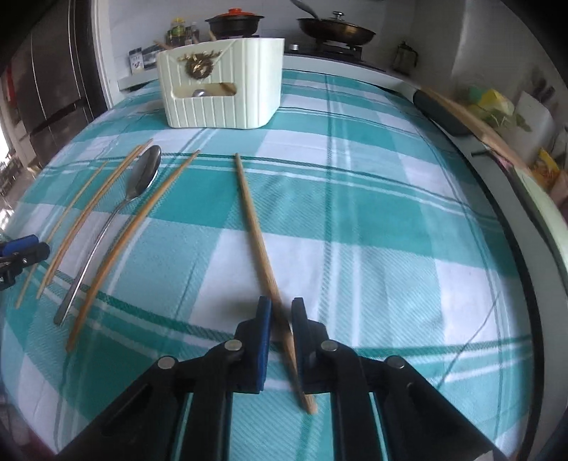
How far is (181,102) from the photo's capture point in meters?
0.23

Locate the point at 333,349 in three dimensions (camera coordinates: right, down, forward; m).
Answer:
(0.020, 0.038, 0.072)

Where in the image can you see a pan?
(336,30)

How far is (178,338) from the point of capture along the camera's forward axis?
0.372ft

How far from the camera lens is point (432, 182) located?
0.22 m

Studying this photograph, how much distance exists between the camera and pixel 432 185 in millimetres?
216

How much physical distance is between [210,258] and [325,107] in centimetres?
33.6

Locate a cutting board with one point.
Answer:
(468, 113)

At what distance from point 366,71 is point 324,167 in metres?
0.56

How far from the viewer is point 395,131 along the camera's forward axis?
295 mm

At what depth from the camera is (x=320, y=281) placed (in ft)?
0.46

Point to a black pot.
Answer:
(234, 21)

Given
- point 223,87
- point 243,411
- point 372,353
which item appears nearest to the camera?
point 243,411

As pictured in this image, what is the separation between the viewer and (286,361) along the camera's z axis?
112mm

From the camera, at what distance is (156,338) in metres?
0.11

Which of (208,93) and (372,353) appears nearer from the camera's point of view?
(372,353)

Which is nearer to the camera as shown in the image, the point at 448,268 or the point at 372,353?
the point at 372,353

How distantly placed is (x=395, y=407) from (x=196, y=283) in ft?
0.43

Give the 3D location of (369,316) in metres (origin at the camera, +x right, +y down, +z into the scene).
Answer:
(0.057, 0.046, 0.127)

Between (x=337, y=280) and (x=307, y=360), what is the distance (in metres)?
0.08
